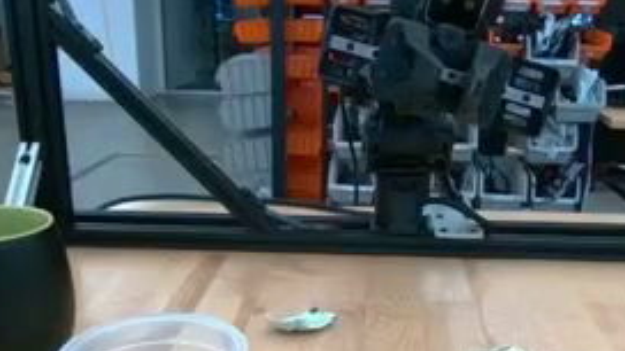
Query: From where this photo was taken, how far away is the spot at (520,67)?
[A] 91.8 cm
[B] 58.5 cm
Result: [B] 58.5 cm
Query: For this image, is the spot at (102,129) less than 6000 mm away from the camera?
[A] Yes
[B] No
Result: [A] Yes
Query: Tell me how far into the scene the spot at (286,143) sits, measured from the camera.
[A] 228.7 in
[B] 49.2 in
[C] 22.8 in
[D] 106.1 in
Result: [D] 106.1 in
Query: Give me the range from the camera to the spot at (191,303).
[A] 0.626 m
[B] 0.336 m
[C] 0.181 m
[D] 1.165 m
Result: [A] 0.626 m
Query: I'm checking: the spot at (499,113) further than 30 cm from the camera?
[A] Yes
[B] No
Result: [A] Yes
